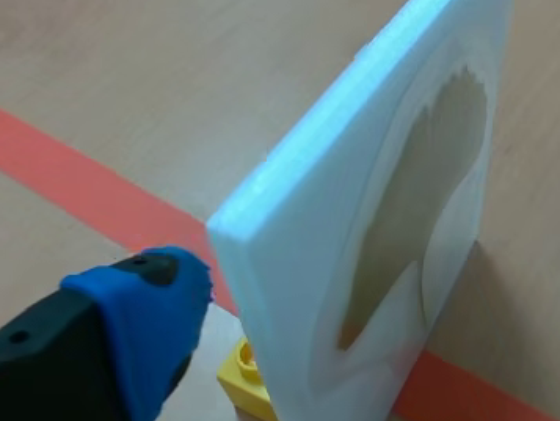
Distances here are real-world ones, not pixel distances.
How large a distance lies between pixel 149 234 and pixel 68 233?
0.082 ft

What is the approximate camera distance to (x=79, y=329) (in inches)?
3.47

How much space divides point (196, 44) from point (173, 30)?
13mm

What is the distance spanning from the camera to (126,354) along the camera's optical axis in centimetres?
9.7

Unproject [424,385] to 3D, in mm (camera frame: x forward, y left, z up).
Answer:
(146, -35, -43)

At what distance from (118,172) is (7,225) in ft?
0.117

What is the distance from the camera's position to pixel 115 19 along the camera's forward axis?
0.249 metres

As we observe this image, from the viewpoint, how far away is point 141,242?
0.611 ft

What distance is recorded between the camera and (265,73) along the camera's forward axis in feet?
0.720

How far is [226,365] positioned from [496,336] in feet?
0.221

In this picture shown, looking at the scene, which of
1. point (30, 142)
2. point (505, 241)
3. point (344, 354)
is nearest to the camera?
point (344, 354)

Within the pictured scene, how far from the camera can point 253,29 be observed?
234 millimetres

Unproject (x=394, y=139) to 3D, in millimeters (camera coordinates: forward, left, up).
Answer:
(89, -17, 10)

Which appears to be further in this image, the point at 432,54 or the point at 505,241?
the point at 505,241

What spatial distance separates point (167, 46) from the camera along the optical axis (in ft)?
0.772

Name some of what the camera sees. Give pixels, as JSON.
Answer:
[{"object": "yellow block", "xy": [250, 384]}]

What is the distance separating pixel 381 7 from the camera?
0.231 meters

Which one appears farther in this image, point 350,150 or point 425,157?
point 425,157
